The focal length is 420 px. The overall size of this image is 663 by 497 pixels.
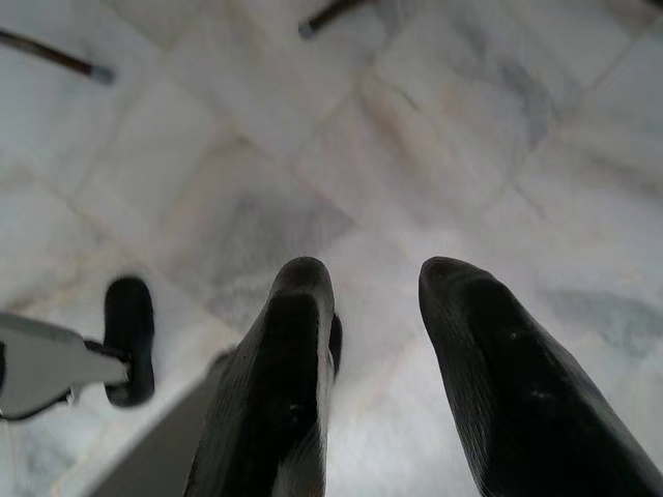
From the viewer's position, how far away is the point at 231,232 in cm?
65.7

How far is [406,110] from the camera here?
66.6 centimetres

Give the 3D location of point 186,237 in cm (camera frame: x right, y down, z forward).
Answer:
(-22.9, -1.1, 65.8)

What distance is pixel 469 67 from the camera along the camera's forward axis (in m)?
0.669

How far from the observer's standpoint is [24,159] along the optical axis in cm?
67.8

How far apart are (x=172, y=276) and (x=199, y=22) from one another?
0.421 meters

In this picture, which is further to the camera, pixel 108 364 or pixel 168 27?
pixel 168 27

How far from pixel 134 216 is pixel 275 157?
9.56 inches

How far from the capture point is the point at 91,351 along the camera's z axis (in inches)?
18.78

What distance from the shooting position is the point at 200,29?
2.255ft

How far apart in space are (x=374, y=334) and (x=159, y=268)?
0.351 m

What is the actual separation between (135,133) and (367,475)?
2.119ft

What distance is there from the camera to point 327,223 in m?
0.654

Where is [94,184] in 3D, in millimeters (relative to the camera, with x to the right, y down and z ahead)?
(-383, -97, 670)

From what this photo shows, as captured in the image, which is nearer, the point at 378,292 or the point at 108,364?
the point at 108,364

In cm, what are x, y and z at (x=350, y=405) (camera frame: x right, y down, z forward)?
(2.7, 24.1, 62.9)

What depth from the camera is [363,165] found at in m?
0.661

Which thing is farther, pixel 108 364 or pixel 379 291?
pixel 379 291

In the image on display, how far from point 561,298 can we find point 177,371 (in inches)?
23.62

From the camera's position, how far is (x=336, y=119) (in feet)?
2.190

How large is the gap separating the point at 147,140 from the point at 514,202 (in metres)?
0.591
